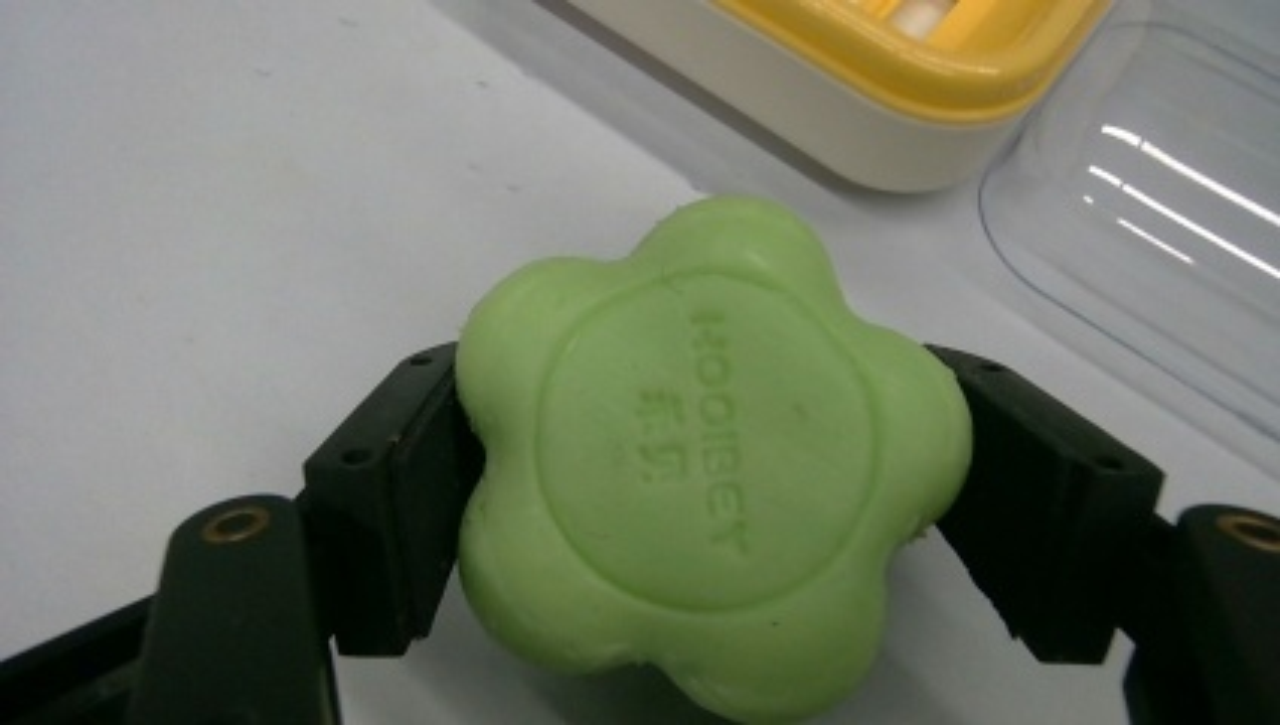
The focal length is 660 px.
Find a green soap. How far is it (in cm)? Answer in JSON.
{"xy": [723, 430], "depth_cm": 6.7}
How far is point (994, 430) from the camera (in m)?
0.079
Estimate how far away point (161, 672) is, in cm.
4.8
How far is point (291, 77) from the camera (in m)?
0.143
